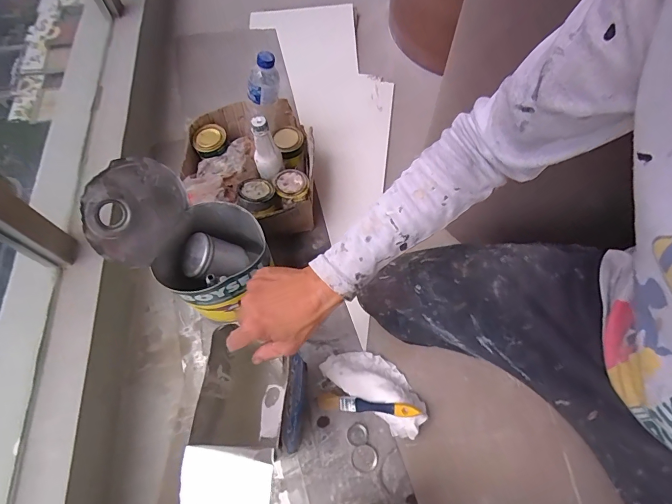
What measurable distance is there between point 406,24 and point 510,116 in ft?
2.424

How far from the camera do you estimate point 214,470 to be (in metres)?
0.425

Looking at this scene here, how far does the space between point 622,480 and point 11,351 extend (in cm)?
81.0

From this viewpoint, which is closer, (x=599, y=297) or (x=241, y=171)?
(x=599, y=297)

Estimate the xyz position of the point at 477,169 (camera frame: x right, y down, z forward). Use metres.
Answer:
(0.143, -0.084, 0.389)

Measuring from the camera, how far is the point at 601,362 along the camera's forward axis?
420 mm

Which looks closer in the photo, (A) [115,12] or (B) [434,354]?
(B) [434,354]

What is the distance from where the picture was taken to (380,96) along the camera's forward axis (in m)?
0.982

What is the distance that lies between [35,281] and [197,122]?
41.4 cm

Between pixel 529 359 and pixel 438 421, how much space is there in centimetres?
26.1

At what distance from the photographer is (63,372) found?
60.1 centimetres

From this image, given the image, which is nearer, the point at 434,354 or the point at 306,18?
the point at 434,354

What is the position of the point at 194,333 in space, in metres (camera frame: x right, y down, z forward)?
(-0.270, 0.155, 0.732)

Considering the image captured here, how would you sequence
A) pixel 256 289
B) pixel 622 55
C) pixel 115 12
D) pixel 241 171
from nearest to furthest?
1. pixel 622 55
2. pixel 256 289
3. pixel 241 171
4. pixel 115 12

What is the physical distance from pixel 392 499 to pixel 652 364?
46.4 cm

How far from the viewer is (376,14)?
111.5cm

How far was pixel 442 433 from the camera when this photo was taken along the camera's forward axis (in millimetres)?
651

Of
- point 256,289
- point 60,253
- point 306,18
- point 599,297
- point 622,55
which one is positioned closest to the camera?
point 622,55

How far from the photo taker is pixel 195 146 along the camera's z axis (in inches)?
31.16

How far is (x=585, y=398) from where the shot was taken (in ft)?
1.345

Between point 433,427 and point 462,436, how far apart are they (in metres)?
0.050

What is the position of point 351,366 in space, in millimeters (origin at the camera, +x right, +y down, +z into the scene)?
(27, 202, 677)

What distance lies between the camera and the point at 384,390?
642 mm
